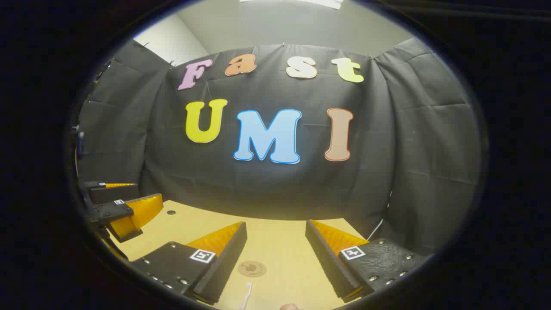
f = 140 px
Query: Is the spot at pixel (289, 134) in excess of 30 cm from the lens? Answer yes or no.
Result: yes
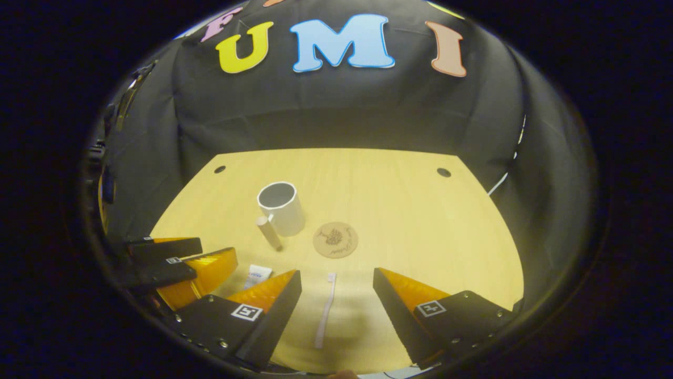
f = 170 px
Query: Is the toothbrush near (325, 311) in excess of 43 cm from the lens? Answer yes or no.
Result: no
